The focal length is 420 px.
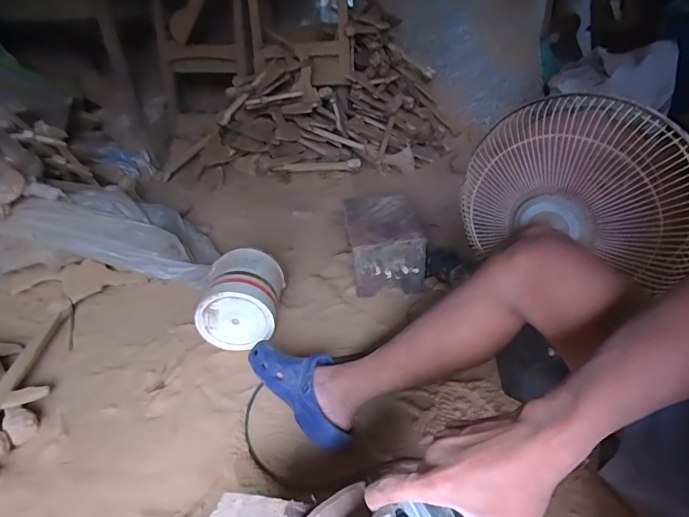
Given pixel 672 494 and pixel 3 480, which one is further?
pixel 3 480

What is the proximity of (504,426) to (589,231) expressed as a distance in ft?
1.188

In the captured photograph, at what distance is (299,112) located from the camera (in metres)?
1.722

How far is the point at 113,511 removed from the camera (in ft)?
2.157

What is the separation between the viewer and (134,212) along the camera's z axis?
1.158 m

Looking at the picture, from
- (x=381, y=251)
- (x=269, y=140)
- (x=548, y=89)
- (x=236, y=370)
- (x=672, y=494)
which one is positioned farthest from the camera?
(x=548, y=89)

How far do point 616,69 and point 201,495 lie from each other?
7.309 ft

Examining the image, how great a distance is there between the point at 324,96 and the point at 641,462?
1837 mm

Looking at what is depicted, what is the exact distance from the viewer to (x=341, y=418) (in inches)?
28.00

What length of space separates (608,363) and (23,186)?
1201 mm

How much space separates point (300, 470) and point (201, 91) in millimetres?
1927

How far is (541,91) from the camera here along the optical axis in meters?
2.116

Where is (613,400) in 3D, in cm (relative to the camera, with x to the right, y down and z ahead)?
(21.6, 11.4, 33.4)

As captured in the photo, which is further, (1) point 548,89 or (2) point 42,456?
(1) point 548,89

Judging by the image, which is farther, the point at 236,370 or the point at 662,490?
the point at 236,370

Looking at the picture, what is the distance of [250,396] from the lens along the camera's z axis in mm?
839

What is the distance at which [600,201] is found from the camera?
56.6cm

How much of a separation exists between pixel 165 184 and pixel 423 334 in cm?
164.5

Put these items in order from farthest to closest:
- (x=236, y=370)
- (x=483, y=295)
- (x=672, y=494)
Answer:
(x=236, y=370) > (x=483, y=295) > (x=672, y=494)

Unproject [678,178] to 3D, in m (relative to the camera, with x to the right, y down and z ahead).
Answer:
(0.421, -0.100, 0.524)

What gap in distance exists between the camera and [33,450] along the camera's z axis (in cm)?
75.5

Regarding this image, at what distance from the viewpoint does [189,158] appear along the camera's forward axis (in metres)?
1.918

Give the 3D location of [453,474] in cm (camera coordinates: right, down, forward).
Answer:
(8.5, 17.0, 32.7)
